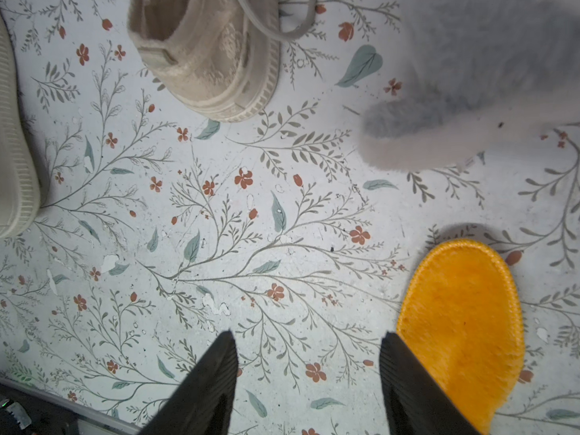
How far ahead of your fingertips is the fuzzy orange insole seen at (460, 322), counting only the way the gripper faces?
67 mm from the fingertips.
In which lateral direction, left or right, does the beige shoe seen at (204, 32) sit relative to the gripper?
Left for the beige shoe seen at (204, 32).
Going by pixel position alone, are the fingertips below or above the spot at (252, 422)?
In the camera image, the fingertips are above the spot at (252, 422).
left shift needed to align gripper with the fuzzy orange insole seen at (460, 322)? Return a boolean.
False
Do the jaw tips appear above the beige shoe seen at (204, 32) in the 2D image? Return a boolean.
False.
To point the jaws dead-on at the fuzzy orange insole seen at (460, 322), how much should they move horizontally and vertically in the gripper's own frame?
The gripper should go 105 mm to the right and 67 mm down.
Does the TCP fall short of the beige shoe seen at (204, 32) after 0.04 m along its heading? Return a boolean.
True
